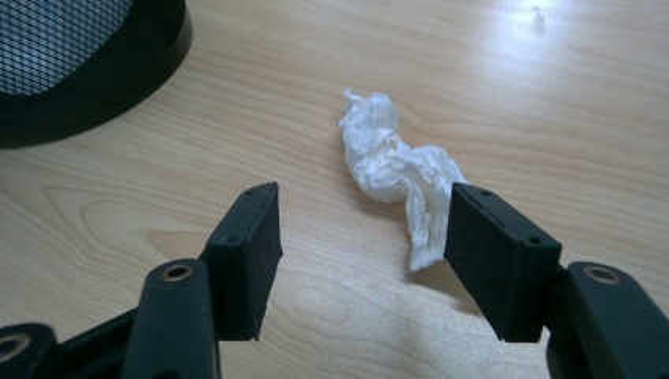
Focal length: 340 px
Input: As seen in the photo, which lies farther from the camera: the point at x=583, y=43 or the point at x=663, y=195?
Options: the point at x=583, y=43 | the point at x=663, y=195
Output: the point at x=583, y=43
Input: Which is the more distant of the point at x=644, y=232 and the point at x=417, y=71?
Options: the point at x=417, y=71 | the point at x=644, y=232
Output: the point at x=417, y=71
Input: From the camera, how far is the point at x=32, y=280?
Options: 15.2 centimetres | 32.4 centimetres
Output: 15.2 centimetres
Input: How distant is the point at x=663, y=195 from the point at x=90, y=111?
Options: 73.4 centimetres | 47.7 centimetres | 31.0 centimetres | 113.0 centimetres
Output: 31.0 centimetres
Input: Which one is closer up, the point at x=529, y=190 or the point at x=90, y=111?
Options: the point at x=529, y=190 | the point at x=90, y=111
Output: the point at x=529, y=190
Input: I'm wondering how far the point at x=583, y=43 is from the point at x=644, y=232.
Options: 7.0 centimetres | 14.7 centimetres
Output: 14.7 centimetres
